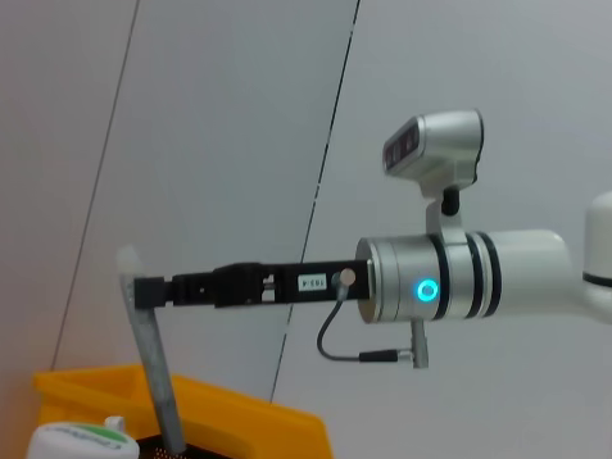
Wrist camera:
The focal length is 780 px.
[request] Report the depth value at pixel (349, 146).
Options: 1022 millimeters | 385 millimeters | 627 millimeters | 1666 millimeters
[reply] 1022 millimeters
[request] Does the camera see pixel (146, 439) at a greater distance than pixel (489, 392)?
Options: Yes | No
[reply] No
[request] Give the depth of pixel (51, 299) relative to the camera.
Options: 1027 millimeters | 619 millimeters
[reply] 619 millimeters
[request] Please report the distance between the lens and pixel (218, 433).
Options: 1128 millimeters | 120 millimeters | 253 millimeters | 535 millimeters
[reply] 535 millimeters
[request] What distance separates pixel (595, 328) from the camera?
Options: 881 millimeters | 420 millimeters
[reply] 881 millimeters
